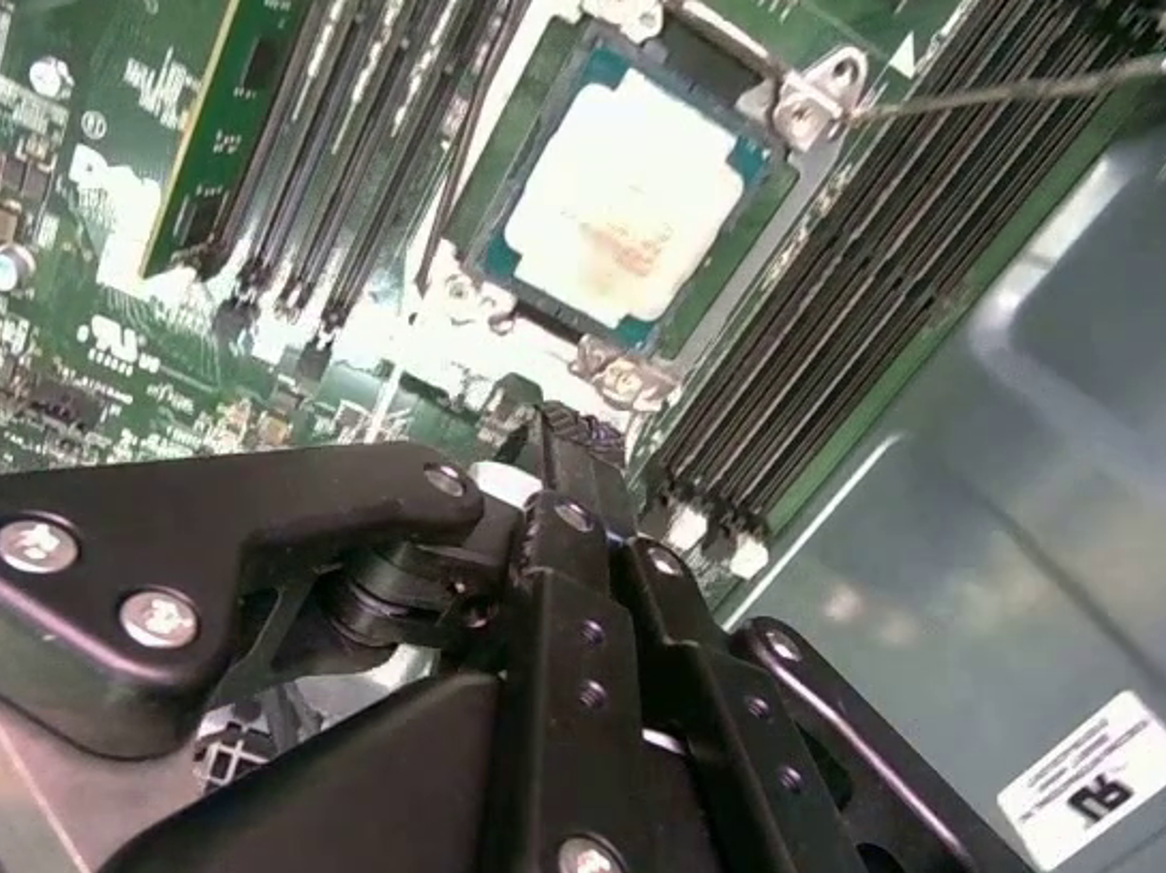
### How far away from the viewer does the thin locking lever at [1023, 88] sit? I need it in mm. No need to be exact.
180 mm

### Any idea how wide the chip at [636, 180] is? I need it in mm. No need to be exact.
43 mm

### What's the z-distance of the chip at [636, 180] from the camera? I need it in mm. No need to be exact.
184 mm

